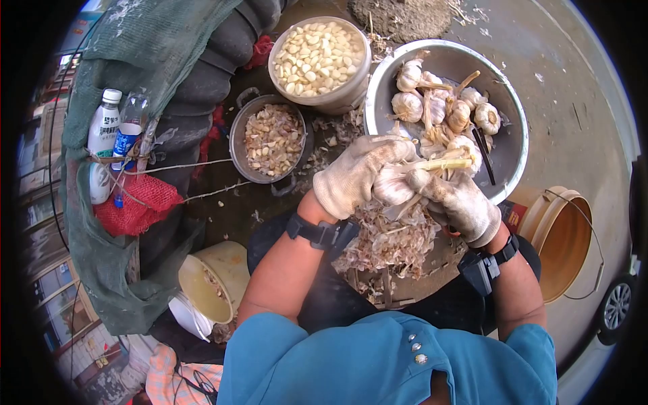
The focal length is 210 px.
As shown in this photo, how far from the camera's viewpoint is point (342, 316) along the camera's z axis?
14.04 inches

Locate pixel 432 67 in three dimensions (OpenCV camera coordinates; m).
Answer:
(0.210, -0.289, 0.320)

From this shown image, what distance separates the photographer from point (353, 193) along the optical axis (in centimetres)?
23.3

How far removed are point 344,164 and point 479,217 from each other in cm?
16.5

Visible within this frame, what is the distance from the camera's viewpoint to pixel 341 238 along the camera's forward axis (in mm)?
296

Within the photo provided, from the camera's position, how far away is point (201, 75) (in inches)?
12.87

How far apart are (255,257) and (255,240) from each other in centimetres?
2.8

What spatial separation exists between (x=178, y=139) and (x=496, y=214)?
628mm

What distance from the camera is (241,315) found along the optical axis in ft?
0.84

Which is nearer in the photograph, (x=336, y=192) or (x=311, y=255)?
(x=336, y=192)

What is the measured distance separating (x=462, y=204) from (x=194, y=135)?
616mm

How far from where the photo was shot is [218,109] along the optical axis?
706 mm

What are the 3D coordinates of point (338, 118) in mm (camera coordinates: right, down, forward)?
(28, -305, 672)

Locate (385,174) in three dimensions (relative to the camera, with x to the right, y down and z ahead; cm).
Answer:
(5.8, -3.4, 21.4)

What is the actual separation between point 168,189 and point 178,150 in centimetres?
18.7

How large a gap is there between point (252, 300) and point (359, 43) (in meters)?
0.57

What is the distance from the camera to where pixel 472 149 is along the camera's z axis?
28.5 cm

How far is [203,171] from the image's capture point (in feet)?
2.70

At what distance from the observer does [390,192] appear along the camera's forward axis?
0.719 feet
